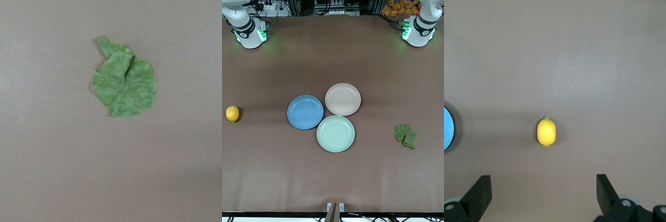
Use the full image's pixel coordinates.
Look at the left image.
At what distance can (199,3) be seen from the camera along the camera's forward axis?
63.5 centimetres

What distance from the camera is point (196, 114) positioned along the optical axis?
0.64 m

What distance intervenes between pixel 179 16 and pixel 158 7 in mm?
39

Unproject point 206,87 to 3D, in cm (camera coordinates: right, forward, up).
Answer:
(16.7, 64.2, 3.9)

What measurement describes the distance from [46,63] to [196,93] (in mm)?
269

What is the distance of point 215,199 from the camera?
2.137ft

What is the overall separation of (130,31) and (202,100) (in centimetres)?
17.4

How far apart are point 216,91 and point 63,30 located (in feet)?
0.94

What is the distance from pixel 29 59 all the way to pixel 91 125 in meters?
0.16

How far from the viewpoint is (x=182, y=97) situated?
64.1 cm

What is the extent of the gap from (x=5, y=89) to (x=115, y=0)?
0.809 ft

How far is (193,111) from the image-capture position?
0.64 metres

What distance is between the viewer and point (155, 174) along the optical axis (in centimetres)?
64.6

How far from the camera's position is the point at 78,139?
0.64 metres

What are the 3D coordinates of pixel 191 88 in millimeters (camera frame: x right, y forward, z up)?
(140, 641, 37)

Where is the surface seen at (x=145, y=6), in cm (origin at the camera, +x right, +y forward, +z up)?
(5.9, 63.2, 17.6)

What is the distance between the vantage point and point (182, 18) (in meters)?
0.64

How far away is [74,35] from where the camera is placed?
2.070ft
